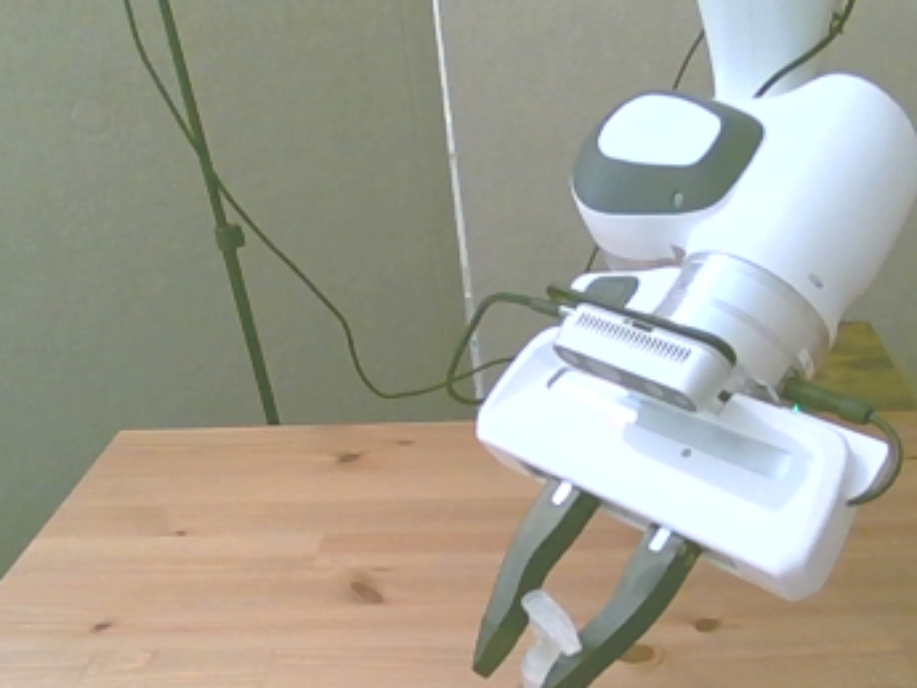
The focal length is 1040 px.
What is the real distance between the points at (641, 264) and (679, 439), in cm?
12.8
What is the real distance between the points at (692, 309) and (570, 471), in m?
0.097
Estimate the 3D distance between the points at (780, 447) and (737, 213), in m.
0.123
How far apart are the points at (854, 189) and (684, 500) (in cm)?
17.2
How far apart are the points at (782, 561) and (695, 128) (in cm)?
22.4
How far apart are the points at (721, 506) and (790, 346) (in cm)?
8.6
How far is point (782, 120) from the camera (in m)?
0.522
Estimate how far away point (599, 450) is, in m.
0.505
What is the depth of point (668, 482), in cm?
48.1
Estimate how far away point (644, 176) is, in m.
0.519
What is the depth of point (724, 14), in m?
0.658
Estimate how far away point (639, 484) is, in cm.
48.7
